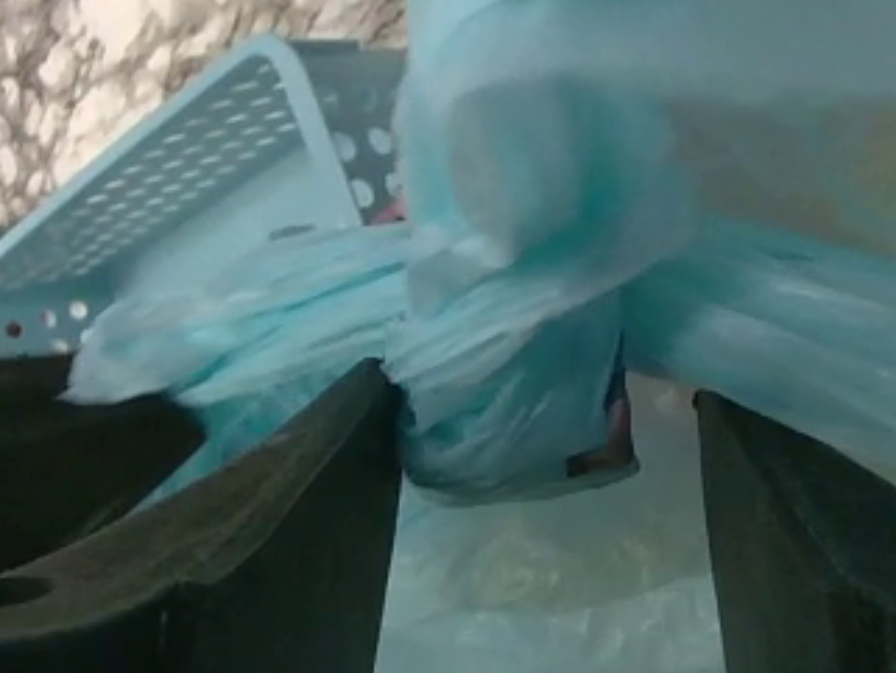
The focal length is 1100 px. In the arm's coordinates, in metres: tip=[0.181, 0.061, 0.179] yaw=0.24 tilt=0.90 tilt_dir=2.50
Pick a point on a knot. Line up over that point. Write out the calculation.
Knot: pixel (509, 358)
Spot straight below the gripper: (548, 382)
Gap right in the picture ≈ 0.009 m, after correcting for the viewing angle (in raw pixels, the point is left of the landing spot)
Gap up in the picture ≈ 0.010 m
Picture right, in the arm's axes = (cos(yaw), sin(yaw)) = (cos(0.24), sin(0.24)) = (0.971, 0.238)
Picture up, in the arm's axes = (-sin(yaw), cos(yaw)) = (-0.238, 0.971)
Move = gap right × picture right + gap up × picture up = 0.009 × (0.971, 0.238) + 0.010 × (-0.238, 0.971) = (0.006, 0.012) m
Target = tip + move = (0.181, 0.061) + (0.006, 0.012) = (0.187, 0.073) m
Distance to move = √(0.006² + 0.012²) = 0.013 m
Already lined up (within 0.02 m)? 0.013 < 0.02, so yes
